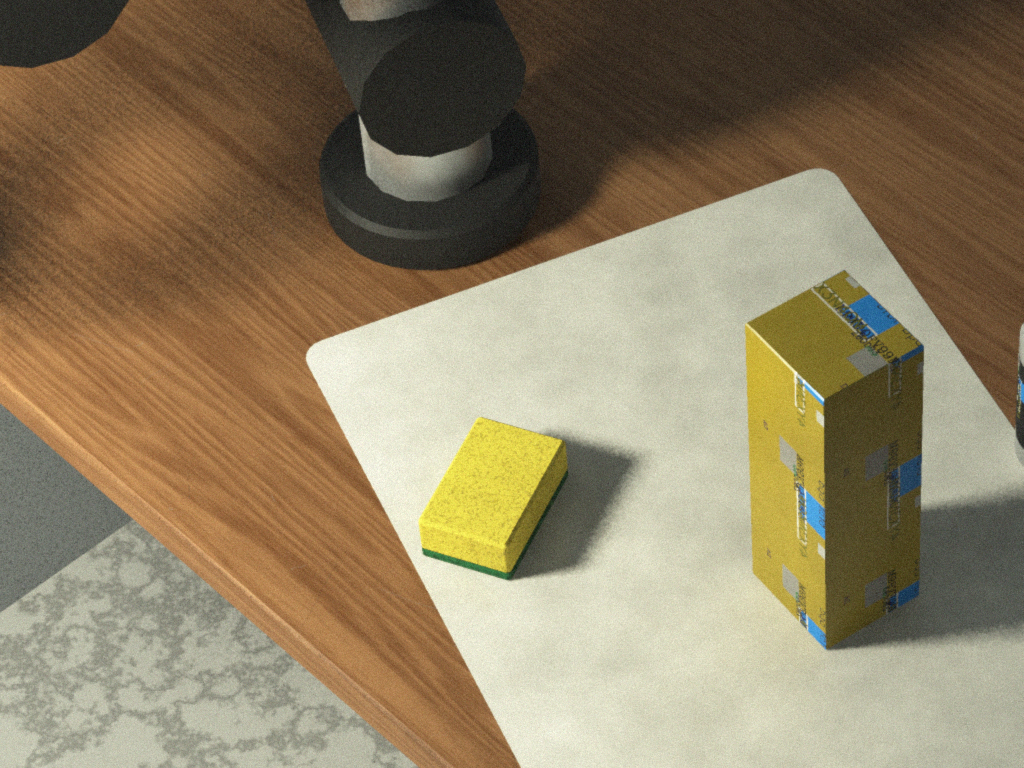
Can you tell how far the sponge at (493, 498) is from the camera?
216 cm
Please tell me the depth of the box at (835, 457) as seen from the camera.
199 cm
Can you tell how far the point at (719, 89) is from the camera?
242 cm
How far does the camera sit from the point at (359, 250)?
234 cm
How far is the point at (490, 434) from where the picture was taken?
219 cm
Is the point at (404, 162) more than 500 cm from where the picture was taken?
No
At what distance from the camera does the point at (398, 90) appear?
222 cm
